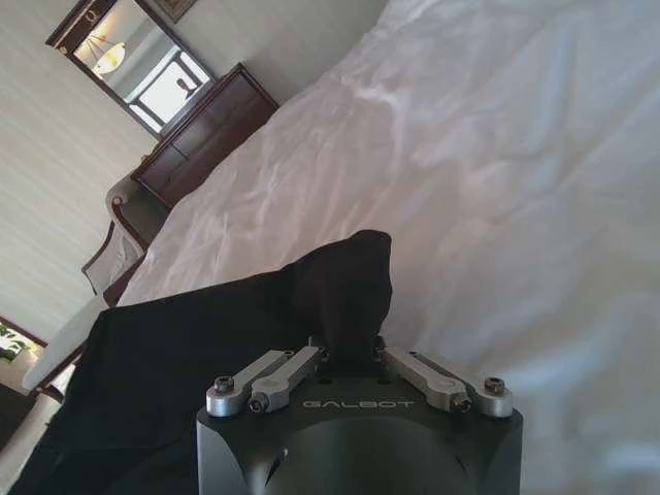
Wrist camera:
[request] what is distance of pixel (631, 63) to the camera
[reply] 29 centimeters
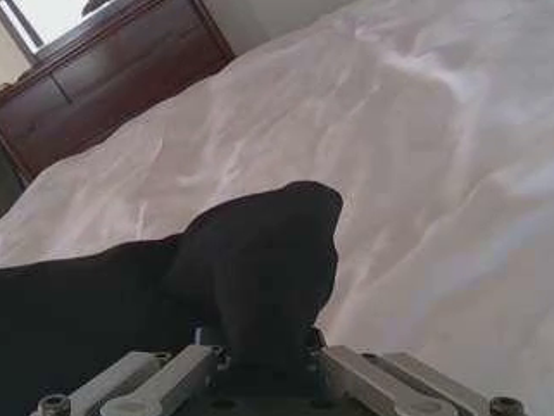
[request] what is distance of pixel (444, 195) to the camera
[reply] 51 centimeters
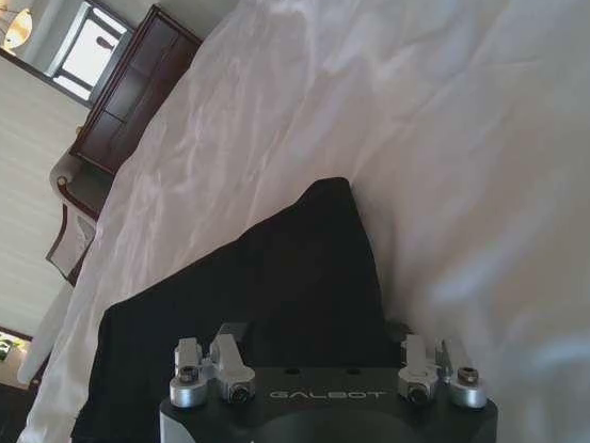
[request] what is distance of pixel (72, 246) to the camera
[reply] 347 centimeters
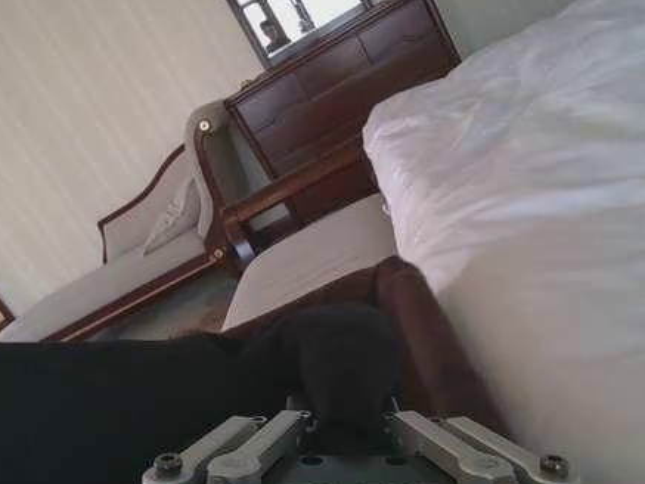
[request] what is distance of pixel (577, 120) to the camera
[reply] 65 centimeters
